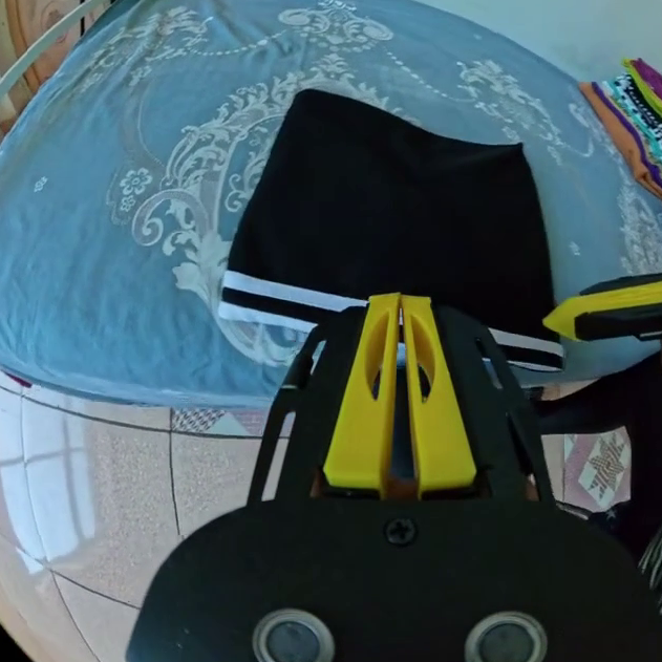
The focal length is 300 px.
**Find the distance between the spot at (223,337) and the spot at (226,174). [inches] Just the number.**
11.4

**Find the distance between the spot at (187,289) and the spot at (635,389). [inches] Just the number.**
46.6

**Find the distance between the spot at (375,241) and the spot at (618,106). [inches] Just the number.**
63.3

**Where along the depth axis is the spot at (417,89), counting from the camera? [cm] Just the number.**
60.3

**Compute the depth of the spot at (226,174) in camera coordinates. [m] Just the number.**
0.474

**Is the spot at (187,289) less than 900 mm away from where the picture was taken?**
yep

